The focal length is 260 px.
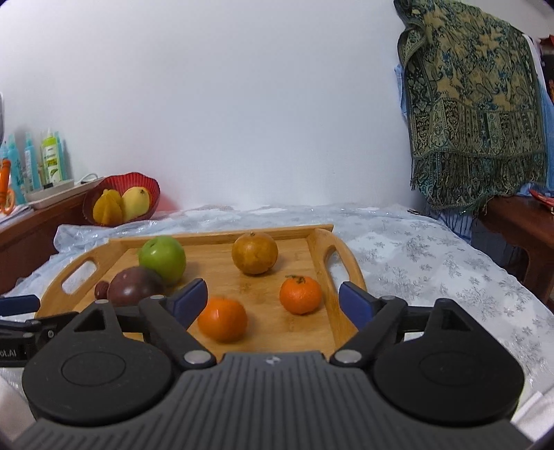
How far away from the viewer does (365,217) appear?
511 mm

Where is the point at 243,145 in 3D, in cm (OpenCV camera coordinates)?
(-8.6, -20.8, 68.4)

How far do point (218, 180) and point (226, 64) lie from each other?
33.5 cm

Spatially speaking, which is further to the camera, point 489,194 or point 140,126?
point 140,126

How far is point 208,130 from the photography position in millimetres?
672

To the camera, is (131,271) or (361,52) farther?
(361,52)

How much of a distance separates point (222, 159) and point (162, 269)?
0.486 m

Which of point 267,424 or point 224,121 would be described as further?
point 224,121

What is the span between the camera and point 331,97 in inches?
24.83

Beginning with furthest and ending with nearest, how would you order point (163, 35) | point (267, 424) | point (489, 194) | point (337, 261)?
point (163, 35) > point (489, 194) > point (337, 261) > point (267, 424)

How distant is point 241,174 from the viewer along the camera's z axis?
27.96 inches

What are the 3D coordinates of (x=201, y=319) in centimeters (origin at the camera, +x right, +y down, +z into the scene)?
(-6.0, 8.1, 19.7)

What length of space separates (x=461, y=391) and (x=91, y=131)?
3.188 ft

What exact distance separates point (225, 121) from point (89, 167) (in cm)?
51.4

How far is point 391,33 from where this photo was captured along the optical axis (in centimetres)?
54.9

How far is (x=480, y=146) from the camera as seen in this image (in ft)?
1.702

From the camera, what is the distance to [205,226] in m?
0.519

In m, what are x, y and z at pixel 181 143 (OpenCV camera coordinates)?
(-0.265, -0.225, 0.684)

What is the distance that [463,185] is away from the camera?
0.538 metres

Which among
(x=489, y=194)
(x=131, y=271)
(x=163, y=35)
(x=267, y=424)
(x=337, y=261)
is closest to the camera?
(x=267, y=424)

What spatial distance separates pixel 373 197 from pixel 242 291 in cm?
56.7

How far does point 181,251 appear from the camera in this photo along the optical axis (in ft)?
0.955

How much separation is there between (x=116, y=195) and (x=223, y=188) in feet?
1.005
